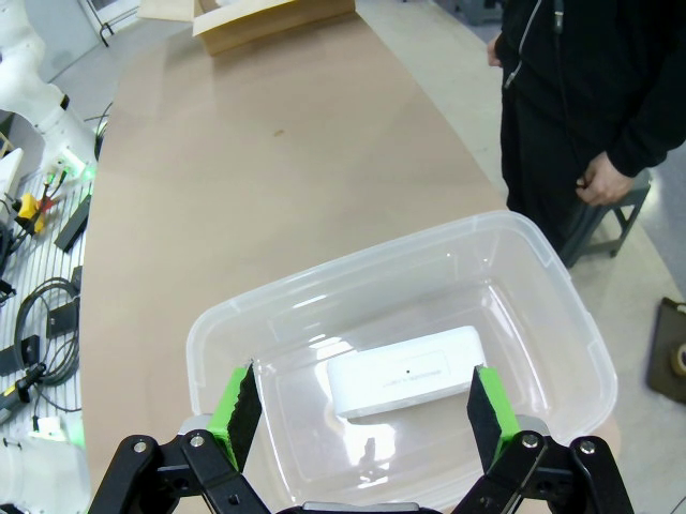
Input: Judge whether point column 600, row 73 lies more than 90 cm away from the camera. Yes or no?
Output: No.
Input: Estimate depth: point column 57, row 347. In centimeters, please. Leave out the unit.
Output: 61.5
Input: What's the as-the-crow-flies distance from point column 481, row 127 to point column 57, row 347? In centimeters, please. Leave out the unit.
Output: 183.8
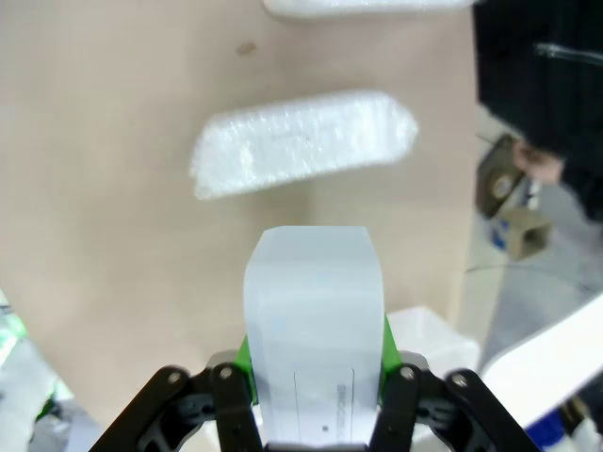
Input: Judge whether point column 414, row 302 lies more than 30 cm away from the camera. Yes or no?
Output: Yes.
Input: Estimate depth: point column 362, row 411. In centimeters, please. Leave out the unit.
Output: 11.2
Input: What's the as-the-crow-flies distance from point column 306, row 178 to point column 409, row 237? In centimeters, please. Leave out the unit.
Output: 14.5
